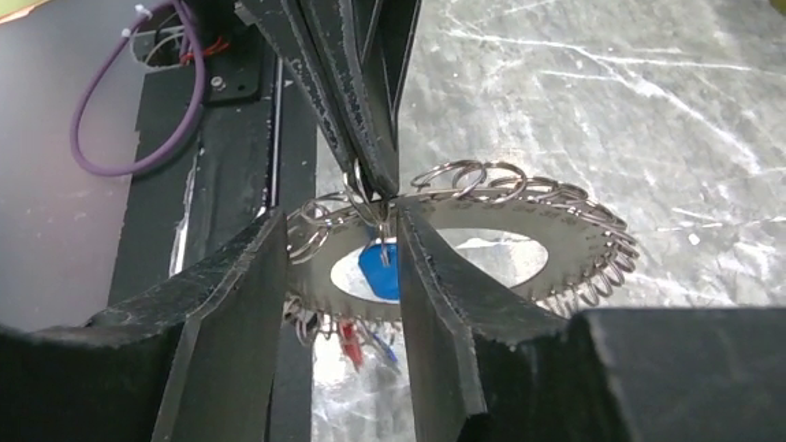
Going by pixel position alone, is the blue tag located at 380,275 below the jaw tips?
Yes.
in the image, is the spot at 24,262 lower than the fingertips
Yes.
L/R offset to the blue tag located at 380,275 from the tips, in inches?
0.5 in right.
